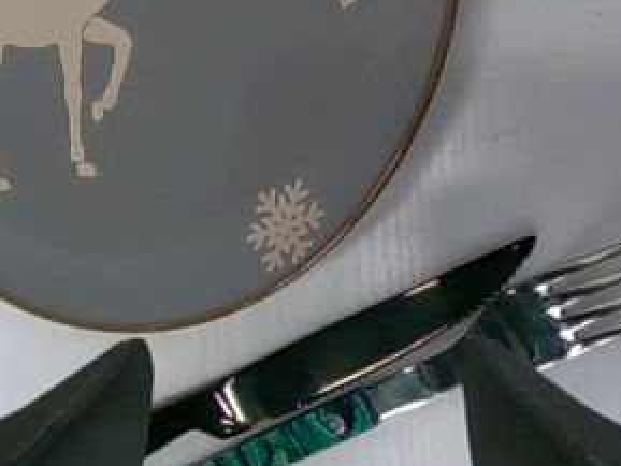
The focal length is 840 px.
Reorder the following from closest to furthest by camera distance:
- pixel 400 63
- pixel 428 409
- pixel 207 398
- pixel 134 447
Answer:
pixel 134 447, pixel 400 63, pixel 428 409, pixel 207 398

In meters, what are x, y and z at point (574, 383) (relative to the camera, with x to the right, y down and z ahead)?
(0.073, 0.042, 0.230)

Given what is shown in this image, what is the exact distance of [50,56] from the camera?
0.878 feet

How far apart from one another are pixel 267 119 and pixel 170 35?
4.1 cm

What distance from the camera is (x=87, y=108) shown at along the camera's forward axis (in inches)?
10.43

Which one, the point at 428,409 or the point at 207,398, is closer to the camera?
the point at 428,409

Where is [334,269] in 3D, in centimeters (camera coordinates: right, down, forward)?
(0.7, 1.1, 25.1)

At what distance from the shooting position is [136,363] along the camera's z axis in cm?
13.8

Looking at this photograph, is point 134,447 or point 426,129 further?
point 426,129

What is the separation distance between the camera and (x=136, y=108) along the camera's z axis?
0.26 metres

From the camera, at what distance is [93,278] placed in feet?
0.86

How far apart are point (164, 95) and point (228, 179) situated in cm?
3.4

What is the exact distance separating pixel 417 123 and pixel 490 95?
0.03m

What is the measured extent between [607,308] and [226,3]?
13.6cm

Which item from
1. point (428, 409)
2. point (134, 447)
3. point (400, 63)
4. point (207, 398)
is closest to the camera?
point (134, 447)

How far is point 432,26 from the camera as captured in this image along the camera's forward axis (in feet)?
0.69

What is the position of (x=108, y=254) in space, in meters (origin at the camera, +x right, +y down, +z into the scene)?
(-0.063, 0.007, 0.263)

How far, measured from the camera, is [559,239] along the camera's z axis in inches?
8.93

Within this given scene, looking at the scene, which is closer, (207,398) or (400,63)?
(400,63)

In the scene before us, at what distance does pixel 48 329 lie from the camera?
0.962 feet

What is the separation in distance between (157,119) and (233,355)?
0.08 m

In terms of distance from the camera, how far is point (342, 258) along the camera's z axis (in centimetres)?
25.0

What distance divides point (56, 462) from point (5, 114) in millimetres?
203
